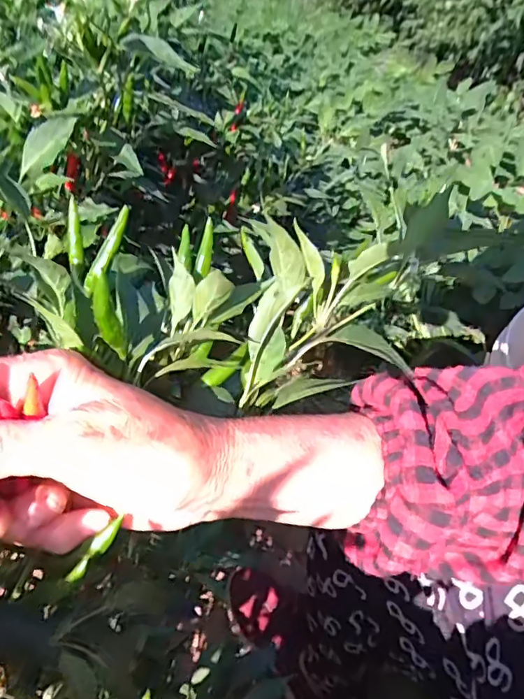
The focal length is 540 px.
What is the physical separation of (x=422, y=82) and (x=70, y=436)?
1413 millimetres

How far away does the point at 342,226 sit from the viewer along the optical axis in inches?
41.06

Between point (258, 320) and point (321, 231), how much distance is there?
0.824 metres

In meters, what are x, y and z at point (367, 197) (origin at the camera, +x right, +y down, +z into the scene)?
(0.216, -0.310, 1.100)

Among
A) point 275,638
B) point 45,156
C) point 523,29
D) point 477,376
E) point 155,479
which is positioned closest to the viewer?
point 155,479

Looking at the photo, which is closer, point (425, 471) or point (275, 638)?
point (425, 471)

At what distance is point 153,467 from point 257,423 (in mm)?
53

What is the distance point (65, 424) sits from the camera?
19.4cm

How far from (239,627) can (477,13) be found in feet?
6.031

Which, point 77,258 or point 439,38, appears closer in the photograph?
point 77,258

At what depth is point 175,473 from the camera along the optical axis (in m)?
0.207

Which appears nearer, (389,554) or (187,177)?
(389,554)

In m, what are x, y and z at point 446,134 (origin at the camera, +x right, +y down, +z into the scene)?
(0.365, -0.426, 1.067)

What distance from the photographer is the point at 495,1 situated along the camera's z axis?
1581 mm

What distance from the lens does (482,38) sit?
1.728 metres

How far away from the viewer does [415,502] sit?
0.233 m

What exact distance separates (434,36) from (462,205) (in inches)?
57.79

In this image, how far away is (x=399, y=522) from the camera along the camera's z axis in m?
0.242

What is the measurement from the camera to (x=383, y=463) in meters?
0.256

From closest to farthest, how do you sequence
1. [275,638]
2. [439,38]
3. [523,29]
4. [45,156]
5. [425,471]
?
[425,471] < [45,156] < [275,638] < [523,29] < [439,38]

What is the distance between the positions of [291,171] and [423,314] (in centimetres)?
34.6

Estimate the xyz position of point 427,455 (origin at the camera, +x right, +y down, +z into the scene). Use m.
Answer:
(0.072, 0.046, 0.236)

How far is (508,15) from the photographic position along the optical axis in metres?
1.532
